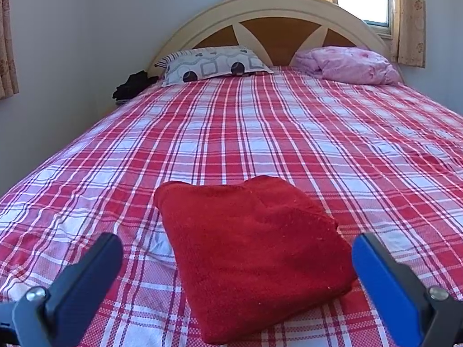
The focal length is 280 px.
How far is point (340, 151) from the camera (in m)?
0.62
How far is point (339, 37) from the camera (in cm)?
173.0
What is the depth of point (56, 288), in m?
0.07
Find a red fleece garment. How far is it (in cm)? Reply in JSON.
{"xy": [255, 250], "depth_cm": 28.8}
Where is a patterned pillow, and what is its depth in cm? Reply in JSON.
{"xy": [214, 65], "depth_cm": 144.2}
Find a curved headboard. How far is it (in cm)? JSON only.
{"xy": [271, 22], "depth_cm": 173.6}
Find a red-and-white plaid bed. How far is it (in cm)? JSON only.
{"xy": [334, 142], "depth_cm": 66.6}
